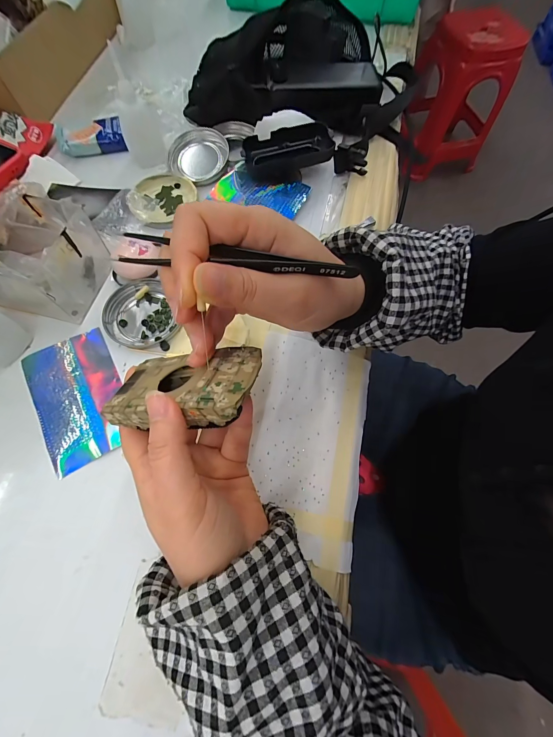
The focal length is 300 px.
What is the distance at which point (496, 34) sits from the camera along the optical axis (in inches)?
47.34

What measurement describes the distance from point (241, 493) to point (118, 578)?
13.3 cm

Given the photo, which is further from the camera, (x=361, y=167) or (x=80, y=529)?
(x=361, y=167)

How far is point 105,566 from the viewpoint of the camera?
23.3 centimetres

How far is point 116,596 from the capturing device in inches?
8.91

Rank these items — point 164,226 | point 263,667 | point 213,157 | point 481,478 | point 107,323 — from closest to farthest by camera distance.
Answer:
point 263,667 → point 481,478 → point 107,323 → point 164,226 → point 213,157

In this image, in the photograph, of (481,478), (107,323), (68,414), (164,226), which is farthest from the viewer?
(164,226)

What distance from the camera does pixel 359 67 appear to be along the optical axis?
415 millimetres

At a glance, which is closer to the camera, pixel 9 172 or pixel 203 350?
pixel 203 350

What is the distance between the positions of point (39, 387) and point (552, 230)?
47.5cm

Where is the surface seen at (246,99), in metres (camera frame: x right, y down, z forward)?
(-0.041, -0.370, 0.411)

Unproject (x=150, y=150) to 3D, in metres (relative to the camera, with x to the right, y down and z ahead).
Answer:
(-0.161, -0.279, 0.382)

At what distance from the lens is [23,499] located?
9.69 inches

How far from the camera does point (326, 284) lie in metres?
0.168

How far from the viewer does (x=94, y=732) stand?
0.647 ft

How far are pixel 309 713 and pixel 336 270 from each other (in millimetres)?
207

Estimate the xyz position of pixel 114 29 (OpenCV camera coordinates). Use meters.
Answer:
(-0.272, -0.568, 0.500)

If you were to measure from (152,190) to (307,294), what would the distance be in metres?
0.332

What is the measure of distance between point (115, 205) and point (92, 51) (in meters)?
0.327

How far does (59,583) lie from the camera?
0.225 m

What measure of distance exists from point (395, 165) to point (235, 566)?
0.487 m

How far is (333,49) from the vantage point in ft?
1.531
